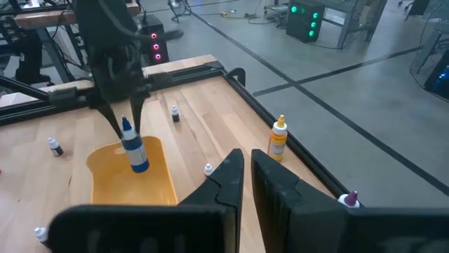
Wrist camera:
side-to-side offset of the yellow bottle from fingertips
Close to 102 mm to the right.

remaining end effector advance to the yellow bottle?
Something like 337 mm.

